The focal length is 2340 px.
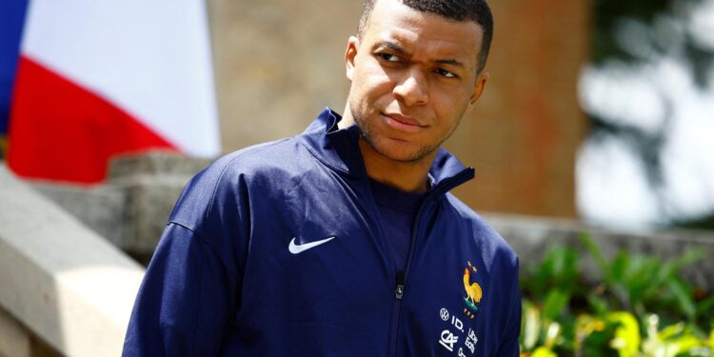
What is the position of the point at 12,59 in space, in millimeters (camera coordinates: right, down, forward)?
(-1653, -572, 11219)

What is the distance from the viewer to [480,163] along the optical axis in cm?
1755

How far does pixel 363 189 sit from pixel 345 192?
0.21ft

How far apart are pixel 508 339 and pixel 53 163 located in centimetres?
689

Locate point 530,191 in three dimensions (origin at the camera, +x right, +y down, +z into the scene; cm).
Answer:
(133, 10, 1792)

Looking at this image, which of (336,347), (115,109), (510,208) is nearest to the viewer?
(336,347)

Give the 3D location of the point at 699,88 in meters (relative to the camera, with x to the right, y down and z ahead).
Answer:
(4.65, -1.23, 31.73)

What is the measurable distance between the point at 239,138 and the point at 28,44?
2.85 metres

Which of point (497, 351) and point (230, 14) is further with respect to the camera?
point (230, 14)

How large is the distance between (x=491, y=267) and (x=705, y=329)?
448 cm

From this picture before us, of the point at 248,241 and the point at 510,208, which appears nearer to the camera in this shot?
the point at 248,241

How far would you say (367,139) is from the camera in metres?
5.29

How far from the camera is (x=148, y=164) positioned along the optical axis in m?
9.77

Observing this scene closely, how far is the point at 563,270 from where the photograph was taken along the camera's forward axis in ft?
32.7

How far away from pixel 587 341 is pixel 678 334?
48 cm

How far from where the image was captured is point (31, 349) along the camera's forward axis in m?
7.16

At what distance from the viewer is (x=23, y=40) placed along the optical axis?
12359 mm

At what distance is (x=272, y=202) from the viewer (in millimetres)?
4992

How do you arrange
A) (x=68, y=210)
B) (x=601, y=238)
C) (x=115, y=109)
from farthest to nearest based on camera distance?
(x=115, y=109), (x=601, y=238), (x=68, y=210)

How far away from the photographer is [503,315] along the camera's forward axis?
5711 millimetres

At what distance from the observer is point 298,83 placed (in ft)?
50.8

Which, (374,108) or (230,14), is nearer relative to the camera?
(374,108)

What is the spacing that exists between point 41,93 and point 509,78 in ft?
20.7
